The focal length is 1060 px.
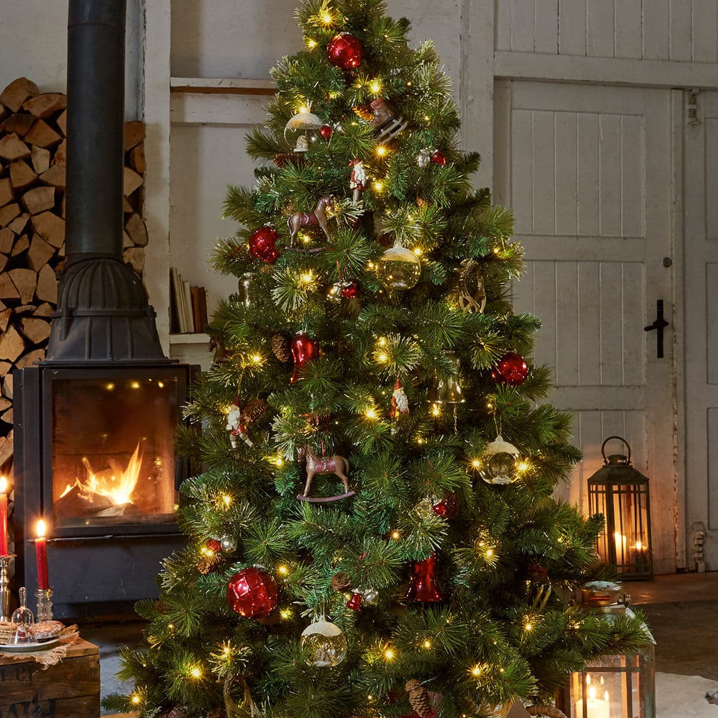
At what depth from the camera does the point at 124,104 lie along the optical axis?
3894 mm

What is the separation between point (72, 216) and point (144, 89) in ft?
2.79

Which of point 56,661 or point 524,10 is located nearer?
point 56,661

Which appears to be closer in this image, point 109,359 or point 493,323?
point 493,323

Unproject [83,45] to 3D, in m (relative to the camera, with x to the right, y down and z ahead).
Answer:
(-0.93, -1.06, 3.58)

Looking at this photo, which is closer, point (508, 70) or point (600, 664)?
point (600, 664)

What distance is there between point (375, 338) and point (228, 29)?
2511 mm

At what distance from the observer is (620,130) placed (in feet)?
16.0

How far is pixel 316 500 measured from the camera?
7.67ft

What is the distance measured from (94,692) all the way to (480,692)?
0.89 metres

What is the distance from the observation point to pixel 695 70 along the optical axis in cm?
489

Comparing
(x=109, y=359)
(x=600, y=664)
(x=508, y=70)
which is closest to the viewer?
(x=600, y=664)

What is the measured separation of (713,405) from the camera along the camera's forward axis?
4951 mm

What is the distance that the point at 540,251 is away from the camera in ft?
15.7

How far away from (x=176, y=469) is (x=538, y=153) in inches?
91.2

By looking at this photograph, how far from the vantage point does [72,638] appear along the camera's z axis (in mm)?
2420

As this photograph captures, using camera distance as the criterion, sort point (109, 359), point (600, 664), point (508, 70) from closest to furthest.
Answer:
point (600, 664) → point (109, 359) → point (508, 70)

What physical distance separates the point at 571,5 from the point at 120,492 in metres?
2.95

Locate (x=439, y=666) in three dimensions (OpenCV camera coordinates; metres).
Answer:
(0.17, 0.65, 2.22)

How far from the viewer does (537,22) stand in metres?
4.73

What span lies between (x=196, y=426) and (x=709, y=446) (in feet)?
9.65

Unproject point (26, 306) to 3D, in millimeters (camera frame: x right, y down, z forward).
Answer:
(-1242, -194, 3942)

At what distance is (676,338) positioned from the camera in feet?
16.1
